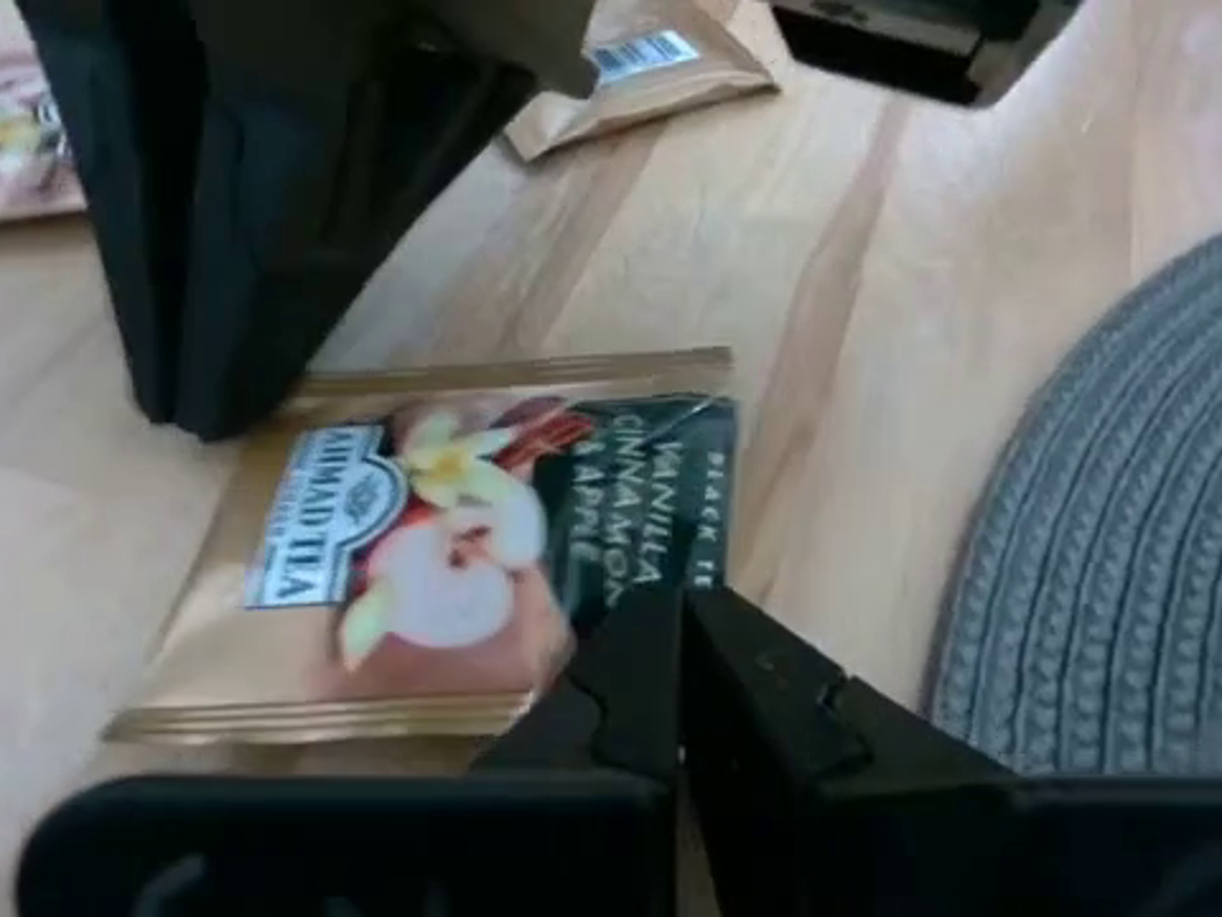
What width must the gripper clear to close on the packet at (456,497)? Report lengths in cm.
Around 7.2 centimetres, I'd say.
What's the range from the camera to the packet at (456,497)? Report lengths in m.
Around 0.116 metres.
